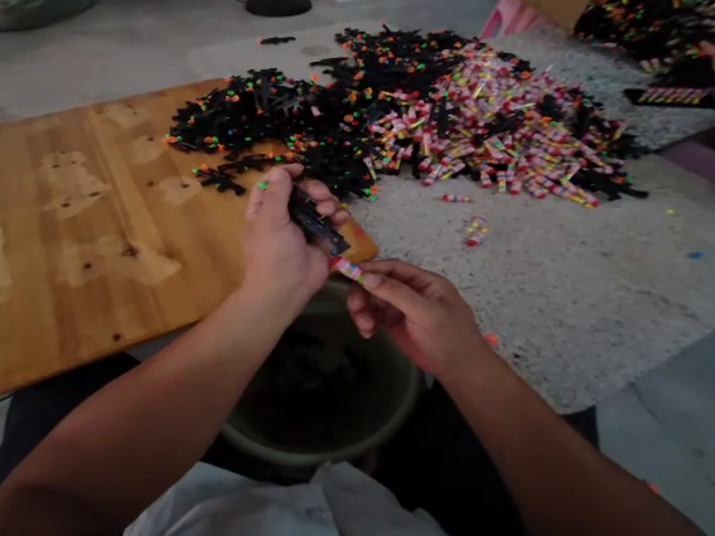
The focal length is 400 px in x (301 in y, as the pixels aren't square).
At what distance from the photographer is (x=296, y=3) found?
2164mm

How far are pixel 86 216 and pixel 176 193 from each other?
0.471 feet

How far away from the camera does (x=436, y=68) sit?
0.679m

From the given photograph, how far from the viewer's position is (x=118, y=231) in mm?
557

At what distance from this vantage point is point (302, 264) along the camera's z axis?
32.8cm

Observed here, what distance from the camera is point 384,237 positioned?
0.613 metres

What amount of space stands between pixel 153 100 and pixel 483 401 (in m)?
0.864

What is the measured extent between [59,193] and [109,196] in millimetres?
88

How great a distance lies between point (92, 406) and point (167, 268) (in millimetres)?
274

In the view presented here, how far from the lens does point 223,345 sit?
317mm

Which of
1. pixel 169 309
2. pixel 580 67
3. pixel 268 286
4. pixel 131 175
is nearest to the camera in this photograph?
pixel 268 286

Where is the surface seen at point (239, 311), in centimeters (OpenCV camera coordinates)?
(-9.3, 4.4, 32.0)

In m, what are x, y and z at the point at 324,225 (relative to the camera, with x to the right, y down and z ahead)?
(-0.030, -0.050, 0.351)

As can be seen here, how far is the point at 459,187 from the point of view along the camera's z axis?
68.5 cm

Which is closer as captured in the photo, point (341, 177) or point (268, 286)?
point (268, 286)

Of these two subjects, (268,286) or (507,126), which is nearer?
(268,286)

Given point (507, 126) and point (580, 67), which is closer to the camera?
point (507, 126)

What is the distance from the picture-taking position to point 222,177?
2.033 ft

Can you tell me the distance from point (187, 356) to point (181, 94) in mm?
745

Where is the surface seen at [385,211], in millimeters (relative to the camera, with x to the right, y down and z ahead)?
(43, -121, 641)

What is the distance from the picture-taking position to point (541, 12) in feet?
3.873

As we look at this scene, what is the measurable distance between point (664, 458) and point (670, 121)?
924 mm

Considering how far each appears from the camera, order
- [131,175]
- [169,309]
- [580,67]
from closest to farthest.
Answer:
[169,309], [131,175], [580,67]
